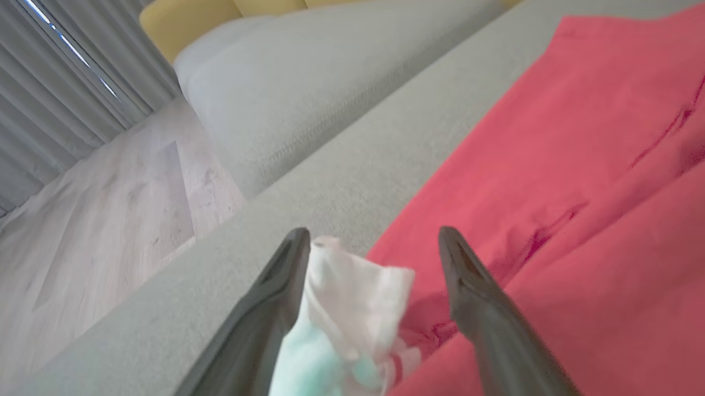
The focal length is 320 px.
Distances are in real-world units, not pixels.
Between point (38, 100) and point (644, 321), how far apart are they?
12.308ft

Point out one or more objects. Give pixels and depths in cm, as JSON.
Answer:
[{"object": "bunched white sleeve", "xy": [346, 316], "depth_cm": 10.5}]

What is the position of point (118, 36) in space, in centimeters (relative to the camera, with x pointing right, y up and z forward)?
(-191.9, 133.5, 274.0)

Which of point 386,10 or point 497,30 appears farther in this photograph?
point 386,10

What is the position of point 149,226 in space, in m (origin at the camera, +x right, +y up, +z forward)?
(-0.792, -0.112, 1.296)

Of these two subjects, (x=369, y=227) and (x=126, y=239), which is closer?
(x=369, y=227)

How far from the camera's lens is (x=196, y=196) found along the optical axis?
4.270 feet

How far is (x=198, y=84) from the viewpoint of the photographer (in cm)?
103.0

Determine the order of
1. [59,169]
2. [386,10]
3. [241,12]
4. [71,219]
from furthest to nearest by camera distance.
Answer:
[59,169] → [241,12] → [71,219] → [386,10]

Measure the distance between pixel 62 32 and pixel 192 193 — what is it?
2391 millimetres

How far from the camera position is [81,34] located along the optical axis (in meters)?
2.63

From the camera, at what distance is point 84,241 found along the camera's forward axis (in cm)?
148.9

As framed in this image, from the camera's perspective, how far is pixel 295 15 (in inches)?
44.62

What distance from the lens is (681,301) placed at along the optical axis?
0.270 ft

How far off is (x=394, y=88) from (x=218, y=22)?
2.25 m

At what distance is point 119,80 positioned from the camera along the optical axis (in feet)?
9.38

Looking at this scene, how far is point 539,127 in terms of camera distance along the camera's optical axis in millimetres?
181

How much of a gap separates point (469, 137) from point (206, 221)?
1.08m
